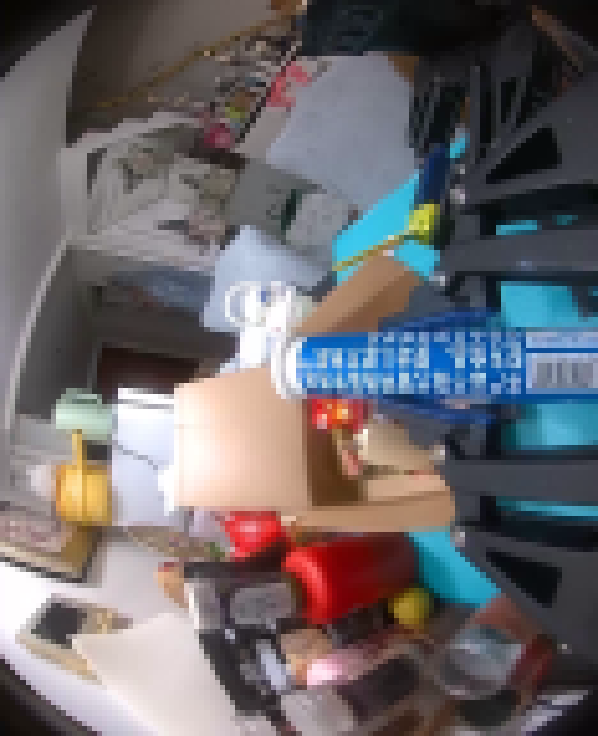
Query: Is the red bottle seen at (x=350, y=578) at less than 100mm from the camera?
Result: No.
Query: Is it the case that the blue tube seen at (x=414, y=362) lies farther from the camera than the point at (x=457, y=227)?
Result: Yes.
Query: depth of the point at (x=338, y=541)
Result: Estimated at 284mm.
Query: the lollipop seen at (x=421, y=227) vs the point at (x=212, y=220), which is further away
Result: The more distant is the point at (x=212, y=220).
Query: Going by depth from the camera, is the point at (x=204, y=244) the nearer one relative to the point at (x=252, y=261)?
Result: No.
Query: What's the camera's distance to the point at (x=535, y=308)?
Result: Somewhere near 220mm.
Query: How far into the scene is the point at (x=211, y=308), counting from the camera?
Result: Its depth is about 883mm.
